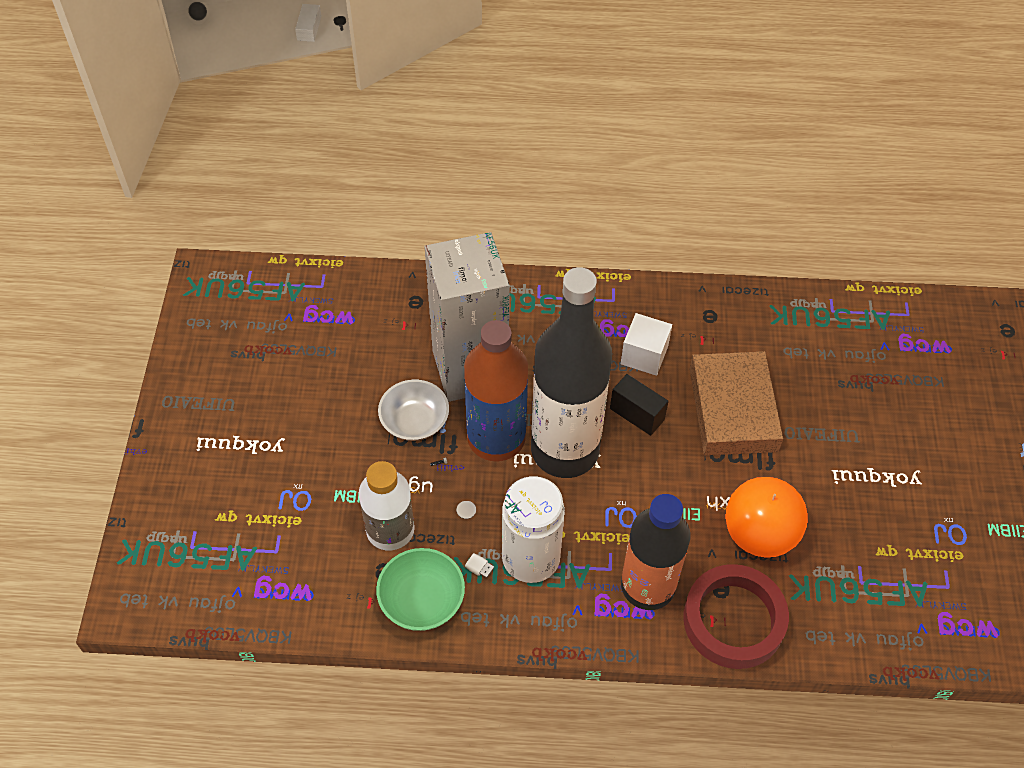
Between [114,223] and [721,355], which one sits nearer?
[721,355]

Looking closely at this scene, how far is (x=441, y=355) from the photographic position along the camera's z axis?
4.490 ft

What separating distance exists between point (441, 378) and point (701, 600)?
1.254 feet

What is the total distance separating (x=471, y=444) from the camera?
1375 mm

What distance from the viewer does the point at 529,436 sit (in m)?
1.395

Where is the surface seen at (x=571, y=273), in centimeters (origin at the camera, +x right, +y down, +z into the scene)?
(5.4, -10.0, 113.9)

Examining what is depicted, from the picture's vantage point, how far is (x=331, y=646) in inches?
49.56

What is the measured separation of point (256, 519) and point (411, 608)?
198mm

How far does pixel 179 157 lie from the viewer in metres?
2.573

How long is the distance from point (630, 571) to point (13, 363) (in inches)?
58.62

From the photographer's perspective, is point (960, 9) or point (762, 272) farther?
point (960, 9)

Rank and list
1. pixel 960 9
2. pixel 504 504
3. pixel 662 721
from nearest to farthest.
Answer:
pixel 504 504 < pixel 662 721 < pixel 960 9

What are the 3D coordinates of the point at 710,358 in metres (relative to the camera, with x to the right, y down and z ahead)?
(0.224, -0.029, 1.418)

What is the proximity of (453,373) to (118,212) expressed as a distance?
4.491ft

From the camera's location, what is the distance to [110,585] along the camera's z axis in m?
1.293

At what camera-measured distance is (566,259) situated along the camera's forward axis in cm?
243.6

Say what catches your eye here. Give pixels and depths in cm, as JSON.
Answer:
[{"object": "bottle", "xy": [386, 507], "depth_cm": 124.5}]

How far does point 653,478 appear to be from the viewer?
136.7cm
